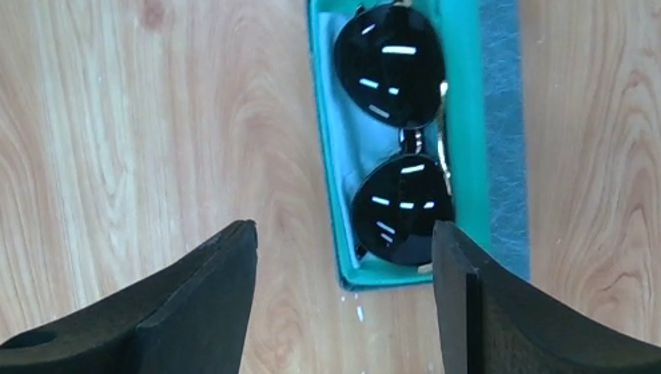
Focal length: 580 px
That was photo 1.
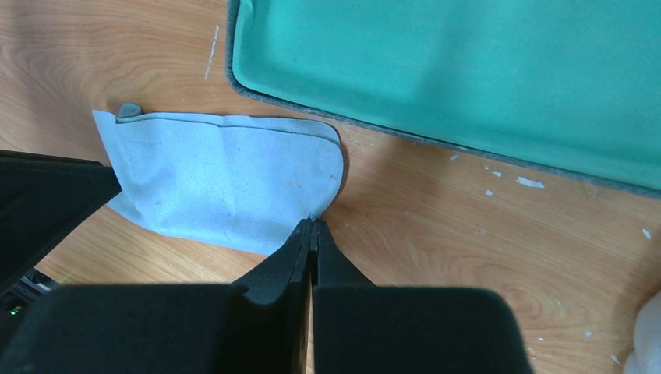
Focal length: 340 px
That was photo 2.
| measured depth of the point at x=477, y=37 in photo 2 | 10.3 cm. |
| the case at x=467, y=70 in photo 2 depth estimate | 10.7 cm. |
